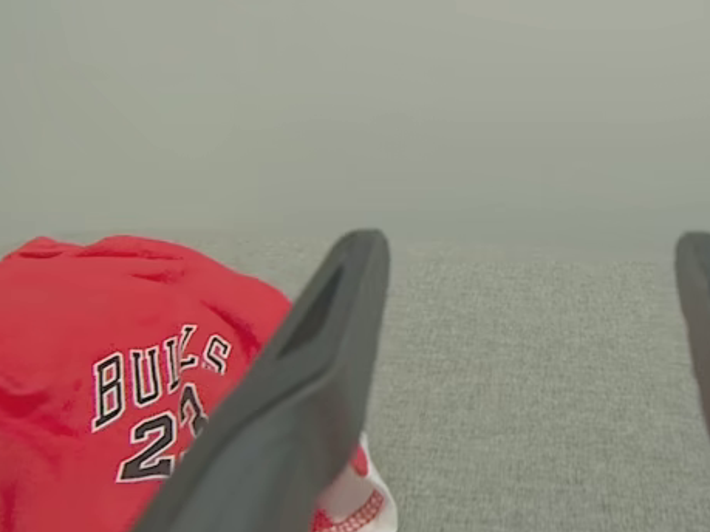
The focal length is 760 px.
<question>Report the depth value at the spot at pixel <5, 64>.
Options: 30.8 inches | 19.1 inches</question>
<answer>30.8 inches</answer>
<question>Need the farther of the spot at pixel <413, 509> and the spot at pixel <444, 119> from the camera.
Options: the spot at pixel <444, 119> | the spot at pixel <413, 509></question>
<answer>the spot at pixel <444, 119></answer>
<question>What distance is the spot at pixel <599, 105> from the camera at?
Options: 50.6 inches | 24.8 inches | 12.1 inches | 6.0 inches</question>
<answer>24.8 inches</answer>
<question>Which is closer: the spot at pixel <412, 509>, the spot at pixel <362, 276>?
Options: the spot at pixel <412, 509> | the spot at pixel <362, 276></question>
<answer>the spot at pixel <362, 276></answer>
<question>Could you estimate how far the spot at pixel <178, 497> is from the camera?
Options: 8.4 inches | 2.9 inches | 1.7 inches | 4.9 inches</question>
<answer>2.9 inches</answer>
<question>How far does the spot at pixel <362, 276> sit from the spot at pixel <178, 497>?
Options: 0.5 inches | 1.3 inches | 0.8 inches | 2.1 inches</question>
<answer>1.3 inches</answer>
